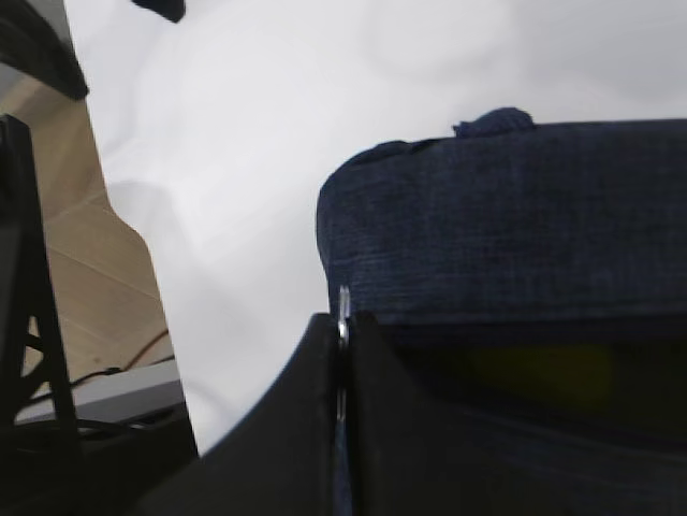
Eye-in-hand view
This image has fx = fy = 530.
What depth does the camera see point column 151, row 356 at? I'd estimate 1.477 meters.
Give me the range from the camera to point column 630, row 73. Approximately 0.347 meters.
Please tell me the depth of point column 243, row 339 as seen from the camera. 0.382 meters, roughly.
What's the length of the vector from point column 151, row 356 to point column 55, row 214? About 0.755 meters, straight-line.
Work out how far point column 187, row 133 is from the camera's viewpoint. 0.453 meters.
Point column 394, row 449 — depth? 0.069 meters.
